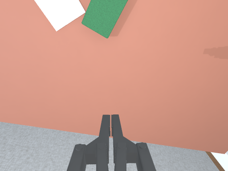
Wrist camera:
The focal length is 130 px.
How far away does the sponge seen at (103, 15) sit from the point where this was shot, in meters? 0.297
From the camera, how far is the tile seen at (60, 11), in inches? 12.3
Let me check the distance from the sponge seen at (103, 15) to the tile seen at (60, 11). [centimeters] 10.5
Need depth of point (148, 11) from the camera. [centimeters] 32.5
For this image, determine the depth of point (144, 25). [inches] 13.4
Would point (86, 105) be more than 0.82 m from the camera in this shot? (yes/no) no
